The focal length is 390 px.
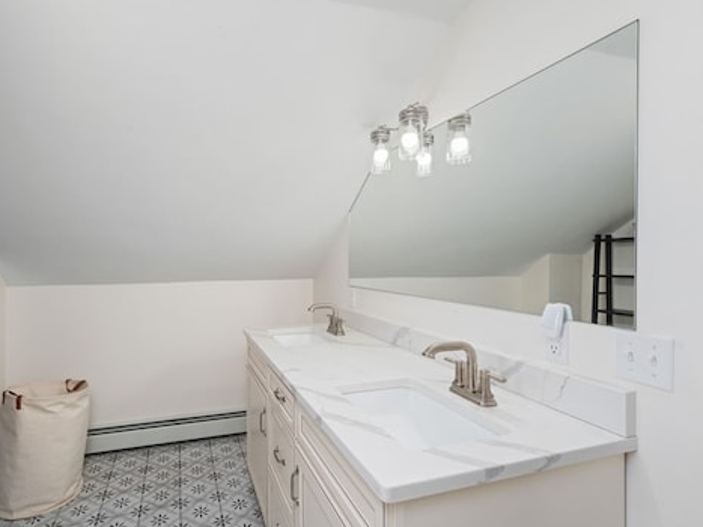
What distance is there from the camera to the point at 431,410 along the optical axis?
129 cm

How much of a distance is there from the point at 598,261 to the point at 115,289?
2586 mm

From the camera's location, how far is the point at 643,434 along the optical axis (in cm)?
100

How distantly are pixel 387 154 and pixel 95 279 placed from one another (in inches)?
77.1

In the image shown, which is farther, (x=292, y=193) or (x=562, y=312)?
(x=292, y=193)

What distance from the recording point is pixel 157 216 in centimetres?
203

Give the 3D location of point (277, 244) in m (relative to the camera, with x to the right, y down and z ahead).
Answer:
(-0.49, -0.12, 2.50)

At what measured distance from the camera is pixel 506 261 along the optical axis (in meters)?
1.48

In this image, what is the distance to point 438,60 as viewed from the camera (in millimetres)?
1770

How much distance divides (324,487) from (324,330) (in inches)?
53.2

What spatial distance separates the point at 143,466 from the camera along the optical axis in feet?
7.41

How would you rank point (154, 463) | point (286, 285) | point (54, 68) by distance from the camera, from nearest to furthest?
point (54, 68) → point (154, 463) → point (286, 285)

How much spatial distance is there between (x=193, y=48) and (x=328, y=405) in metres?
1.38

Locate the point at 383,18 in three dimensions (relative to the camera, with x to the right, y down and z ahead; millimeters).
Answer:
(108, -952, 1592)

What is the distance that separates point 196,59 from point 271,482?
173 centimetres

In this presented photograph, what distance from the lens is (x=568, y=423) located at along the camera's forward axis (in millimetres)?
1069

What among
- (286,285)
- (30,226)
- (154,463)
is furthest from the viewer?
(286,285)

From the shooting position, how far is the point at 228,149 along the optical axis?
5.98 feet

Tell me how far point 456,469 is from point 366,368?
0.75 meters

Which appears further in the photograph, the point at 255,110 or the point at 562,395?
the point at 255,110

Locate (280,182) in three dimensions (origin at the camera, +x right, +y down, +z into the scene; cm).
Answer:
(-39, -43, 208)

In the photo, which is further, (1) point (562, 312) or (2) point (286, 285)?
(2) point (286, 285)

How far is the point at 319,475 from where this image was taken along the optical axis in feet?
3.49
